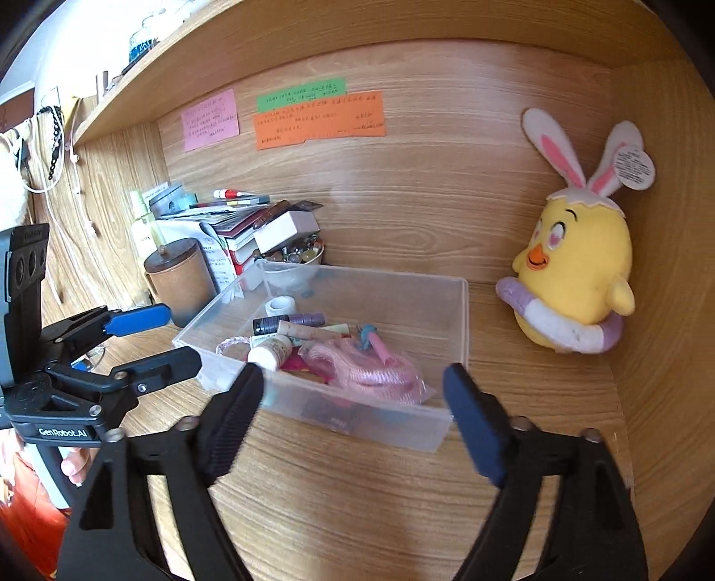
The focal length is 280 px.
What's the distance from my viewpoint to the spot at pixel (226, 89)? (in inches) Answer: ~12.8 in.
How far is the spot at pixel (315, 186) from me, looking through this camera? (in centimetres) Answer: ~39.3 cm.
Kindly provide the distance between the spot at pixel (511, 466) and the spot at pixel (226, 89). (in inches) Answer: ~21.0 in.
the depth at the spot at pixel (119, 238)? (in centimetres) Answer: ~38.2 cm.
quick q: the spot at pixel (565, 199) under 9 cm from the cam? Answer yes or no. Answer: No.
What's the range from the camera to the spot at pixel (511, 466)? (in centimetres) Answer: ~5.3 cm.
